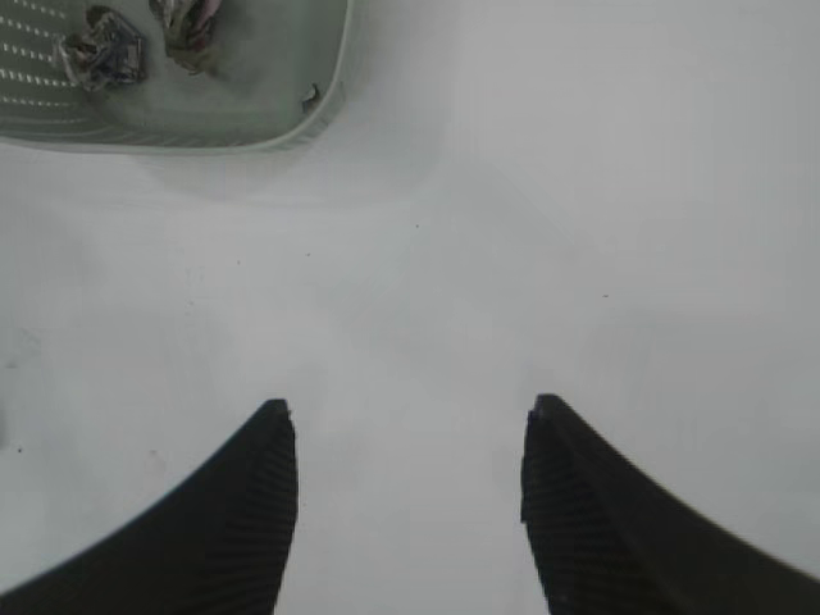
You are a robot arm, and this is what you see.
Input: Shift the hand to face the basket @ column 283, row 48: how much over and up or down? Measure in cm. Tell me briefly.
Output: It needs 5.4 cm to the left and 5.1 cm up.
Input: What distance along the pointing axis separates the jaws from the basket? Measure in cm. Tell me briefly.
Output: Roughly 22.4 cm.
